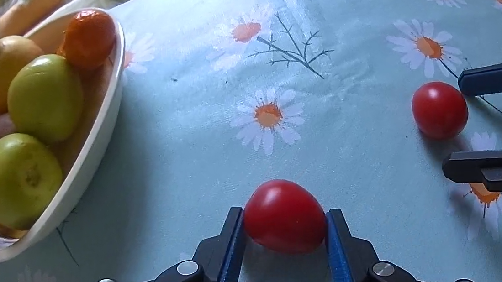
### Any idea how wide the red tomato located at (284, 218) is?
To grasp the red tomato located at (284, 218), the gripper must open about 35 mm.

### How far is the fruit bowl located at (68, 152) to the green apple located at (48, 96)?
In the real scene, the fruit bowl located at (68, 152) and the green apple located at (48, 96) are separated by 36 mm, point to point.

### Compare the depth of the fruit bowl and the red tomato located at (284, 218). Which is farther?
Measured from the camera, the farther of the fruit bowl and the red tomato located at (284, 218) is the fruit bowl.

### Tell me the distance from the viewpoint to the green apple located at (48, 96).
In this image, the depth of the green apple located at (48, 96) is roughly 112 mm.

